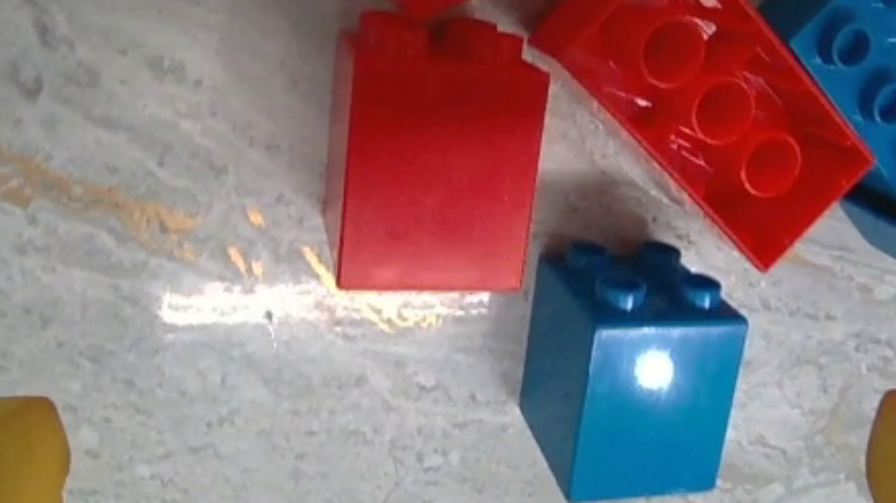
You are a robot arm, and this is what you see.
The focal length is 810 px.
> Facing the same way as the lens, would the red two-by-four at 704,90 be off to your right or left?
Options: left | right
right
> In a copy of this image mirrored left-to-right, is the red two-by-four at 704,90 to the right or left of the upright red brick at 436,154?
Options: right | left
left
> If the picture were mirrored top-to-bottom, would the blue brick at 635,367 then sit nearer the bottom edge than the red two-by-four at 704,90?
Options: yes | no
no
> If the photo is rotated 180 degrees, on which side of the upright red brick at 436,154 does the blue brick at 635,367 appear, left or right?
Options: right | left
left
